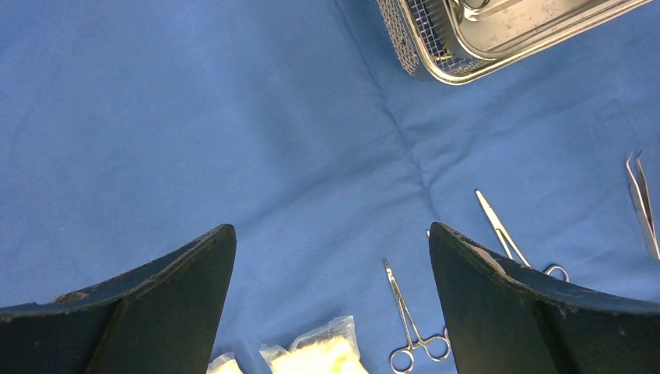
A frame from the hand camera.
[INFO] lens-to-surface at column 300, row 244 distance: 0.302 m
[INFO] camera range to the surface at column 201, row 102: 0.272 m
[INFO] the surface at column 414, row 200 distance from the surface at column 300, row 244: 0.110 m
